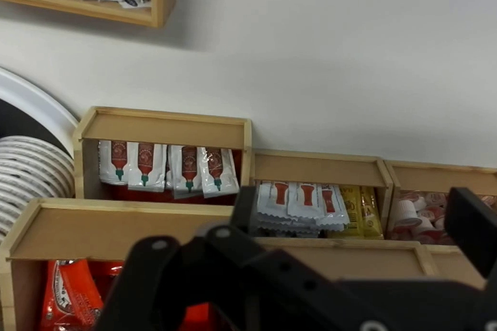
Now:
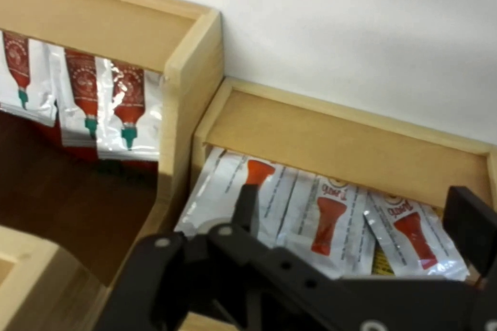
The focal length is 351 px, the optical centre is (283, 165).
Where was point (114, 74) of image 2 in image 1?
[207, 155]
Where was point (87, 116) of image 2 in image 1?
[187, 180]
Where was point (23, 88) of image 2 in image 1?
[145, 174]
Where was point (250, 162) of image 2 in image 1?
[275, 184]
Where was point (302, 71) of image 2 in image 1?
[289, 139]
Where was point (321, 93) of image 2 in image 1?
[298, 148]
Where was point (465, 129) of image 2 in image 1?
[364, 152]
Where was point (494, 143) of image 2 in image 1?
[378, 156]
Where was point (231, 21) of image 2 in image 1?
[255, 123]
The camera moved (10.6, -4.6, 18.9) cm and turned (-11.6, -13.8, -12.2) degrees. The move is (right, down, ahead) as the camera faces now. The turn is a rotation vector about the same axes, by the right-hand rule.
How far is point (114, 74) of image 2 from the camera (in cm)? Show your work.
Match in image 1: (207, 155)
Lens distortion: small
With the camera's turn undone = (207, 155) rotated by (11.6, 13.8, 12.2) degrees = (303, 77)
Disparity in x = 303 - 114 = 189 px
Pixels from centre = 303 - 283 = 20 px
Depth = (focal length · move right - pixels from centre · move ahead) / disparity = (351 · 10.6 - 20 · 18.9) / 189 = (3720.6 - 378) / 189 = 3342.6 / 189 = 17.7 cm
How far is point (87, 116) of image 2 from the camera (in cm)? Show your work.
Match in image 1: (187, 180)
Lens distortion: small
With the camera's turn undone = (187, 180) rotated by (11.6, 13.8, 12.2) degrees = (279, 98)
Disparity in x = 279 - 87 = 192 px
Pixels from centre = 279 - 283 = -4 px
Depth = (focal length · move right - pixels from centre · move ahead) / disparity = (351 · 10.6 - (-4) · 18.9) / 192 = (3720.6 - (-75.6)) / 192 = 3796.2 / 192 = 19.8 cm
